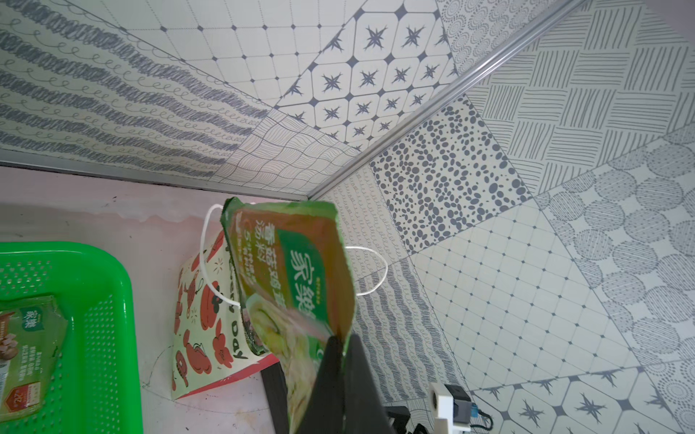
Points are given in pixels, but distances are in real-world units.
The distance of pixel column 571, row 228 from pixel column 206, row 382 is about 73.8 cm.
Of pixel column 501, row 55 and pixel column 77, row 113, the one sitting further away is pixel column 501, row 55.
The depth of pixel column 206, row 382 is 33.0 cm.
